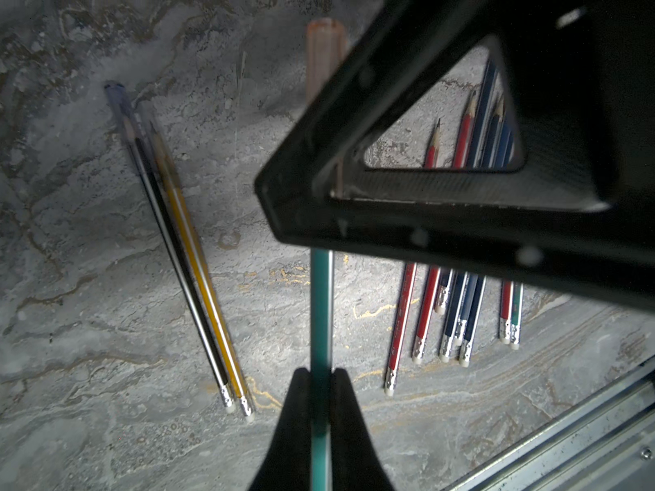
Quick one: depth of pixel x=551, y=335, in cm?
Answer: 23.3 cm.
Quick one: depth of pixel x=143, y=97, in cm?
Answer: 15.5 cm.
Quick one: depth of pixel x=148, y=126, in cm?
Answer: 15.8 cm.
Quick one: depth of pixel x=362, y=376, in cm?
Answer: 20.7 cm.
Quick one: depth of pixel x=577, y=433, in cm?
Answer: 25.3 cm.
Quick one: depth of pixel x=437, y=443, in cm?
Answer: 22.8 cm.
